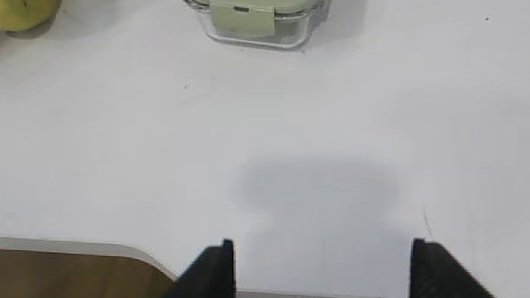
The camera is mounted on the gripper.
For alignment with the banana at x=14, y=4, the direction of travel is left.
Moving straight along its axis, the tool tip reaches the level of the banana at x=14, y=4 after 12.4 in.
